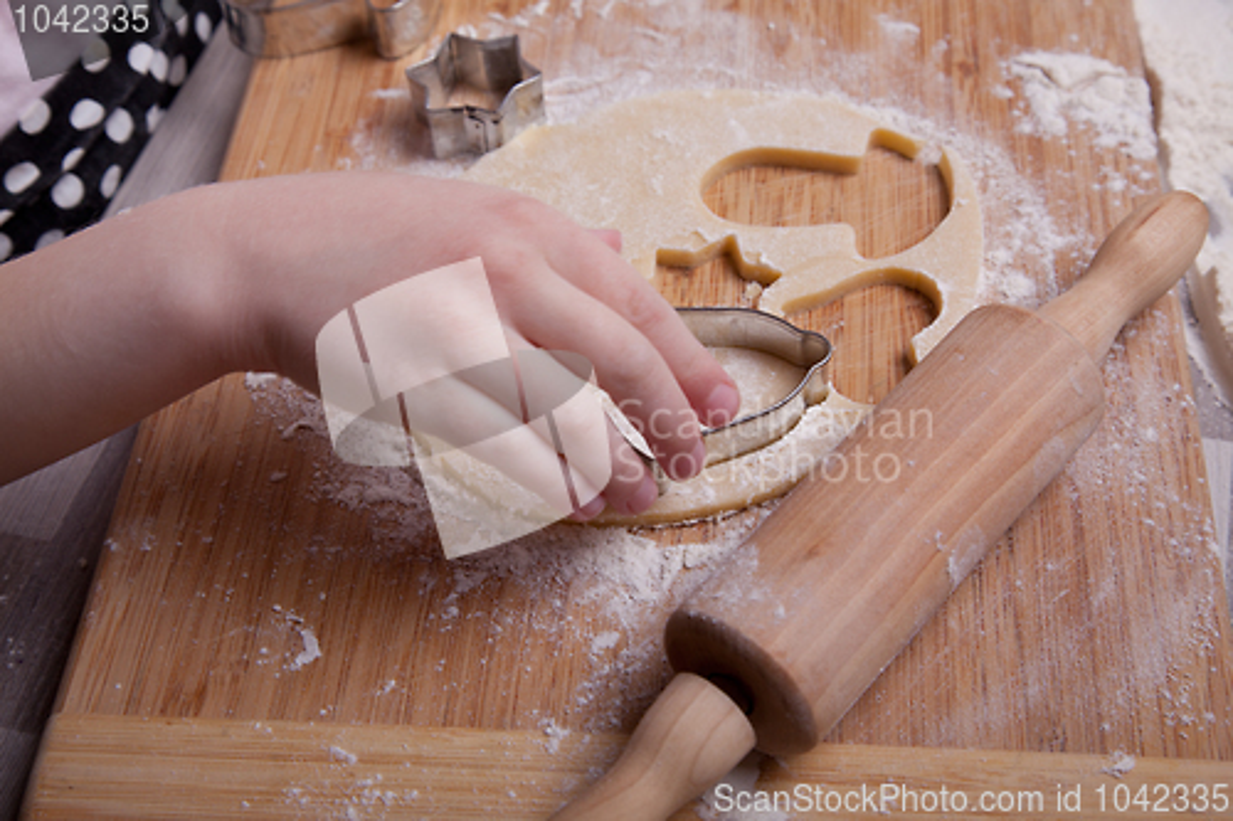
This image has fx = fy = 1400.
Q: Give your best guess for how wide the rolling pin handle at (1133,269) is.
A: 2.6 cm.
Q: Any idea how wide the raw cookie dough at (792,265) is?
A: 18.7 cm.
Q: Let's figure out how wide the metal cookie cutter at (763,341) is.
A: 5.6 cm.
